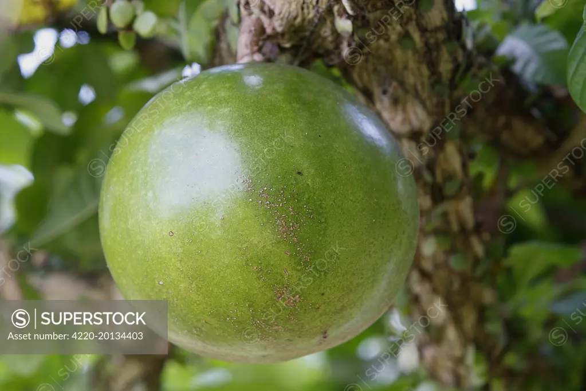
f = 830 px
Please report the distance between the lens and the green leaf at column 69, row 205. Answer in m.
Maybe 0.726 meters.
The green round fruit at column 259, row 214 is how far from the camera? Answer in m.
Around 0.462 meters.
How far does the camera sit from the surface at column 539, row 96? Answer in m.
0.686 meters or so.
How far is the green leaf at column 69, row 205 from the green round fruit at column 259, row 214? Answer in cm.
Estimated: 31.7 centimeters.
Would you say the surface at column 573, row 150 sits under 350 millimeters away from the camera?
nope
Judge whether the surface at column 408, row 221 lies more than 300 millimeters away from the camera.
yep
